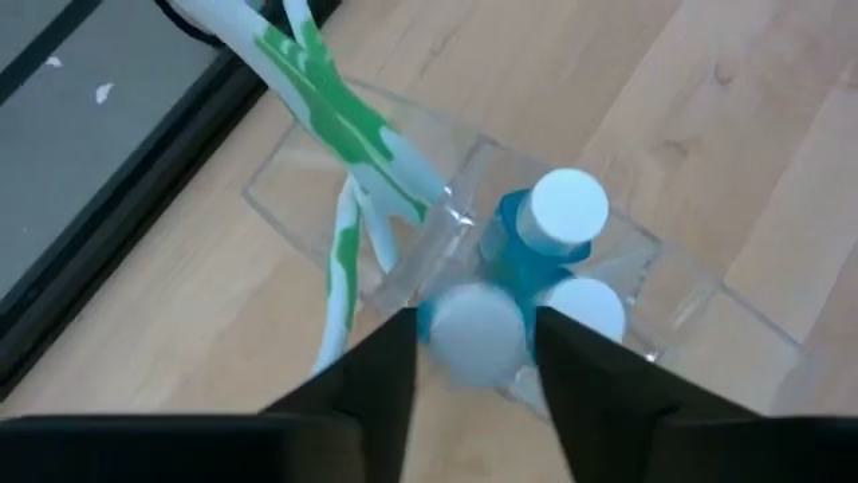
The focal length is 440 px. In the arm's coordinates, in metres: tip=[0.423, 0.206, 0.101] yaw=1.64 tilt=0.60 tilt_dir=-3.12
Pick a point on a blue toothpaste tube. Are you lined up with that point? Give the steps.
Blue toothpaste tube: pixel (463, 329)
Where the gripper would land, going straight down: (472, 321)
Error right in the image ~ -0.004 m
Error up in the image ~ -0.002 m
Image right, in the arm's axes = (cos(yaw), sin(yaw)) = (cos(1.64), sin(1.64)) = (-0.069, 0.998)
Image up, in the arm's axes = (-sin(yaw), cos(yaw)) = (-0.998, -0.069)
Move = error right * image right + error up * image up = -0.004 * (-0.069, 0.998) + (-0.002) * (-0.998, -0.069) = (0.002, -0.004) m
New position = tip + move = (0.423, 0.206) + (0.002, -0.004) = (0.425, 0.202) m
Length of the move = sqrt(0.002**2 + (-0.004)**2) = 0.004 m
Lined up (within 0.02 m)? 0.004 < 0.02, so yes
